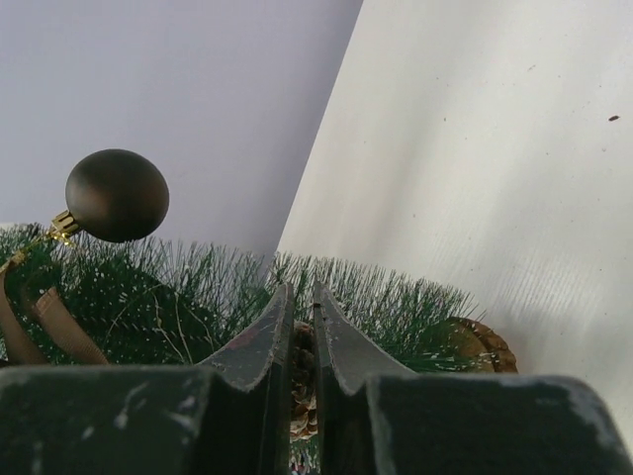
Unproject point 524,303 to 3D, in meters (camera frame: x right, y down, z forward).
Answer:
(0.168, 0.050, 0.309)

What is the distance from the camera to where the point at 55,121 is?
21.95 inches

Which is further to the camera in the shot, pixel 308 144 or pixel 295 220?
pixel 308 144

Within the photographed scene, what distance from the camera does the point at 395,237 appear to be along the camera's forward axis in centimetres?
45.4

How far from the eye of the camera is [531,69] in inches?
13.74

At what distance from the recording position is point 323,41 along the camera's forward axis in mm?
700

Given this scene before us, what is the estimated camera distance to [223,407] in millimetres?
33

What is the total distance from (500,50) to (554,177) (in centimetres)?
15.5

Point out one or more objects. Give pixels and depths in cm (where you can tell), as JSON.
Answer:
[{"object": "brown pine cone", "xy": [302, 387]}, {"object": "dark matte ball", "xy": [117, 194], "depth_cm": 17.8}]

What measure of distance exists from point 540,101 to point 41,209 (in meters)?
0.67

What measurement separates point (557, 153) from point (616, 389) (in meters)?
0.18

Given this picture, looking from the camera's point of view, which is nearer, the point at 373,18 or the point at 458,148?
the point at 458,148

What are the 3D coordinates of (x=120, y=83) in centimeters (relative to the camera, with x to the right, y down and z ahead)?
(-29.6, -23.7, 58.0)

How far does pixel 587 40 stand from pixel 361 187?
284mm

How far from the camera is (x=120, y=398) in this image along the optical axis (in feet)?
0.10

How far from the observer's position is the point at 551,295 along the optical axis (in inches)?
11.55

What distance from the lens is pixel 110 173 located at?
0.584ft

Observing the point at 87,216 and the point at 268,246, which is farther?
the point at 268,246
